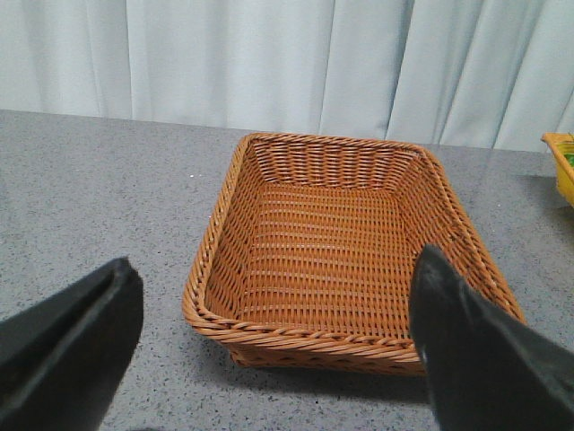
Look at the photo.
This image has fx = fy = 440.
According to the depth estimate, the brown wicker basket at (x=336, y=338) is 28.6 cm from the camera.
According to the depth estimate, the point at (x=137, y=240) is 46.2 cm from the camera.
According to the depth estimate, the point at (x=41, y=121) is 70.8 cm from the camera.
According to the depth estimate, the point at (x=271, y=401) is 31.4 cm from the camera.
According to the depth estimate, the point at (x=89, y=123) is 71.9 cm from the camera.
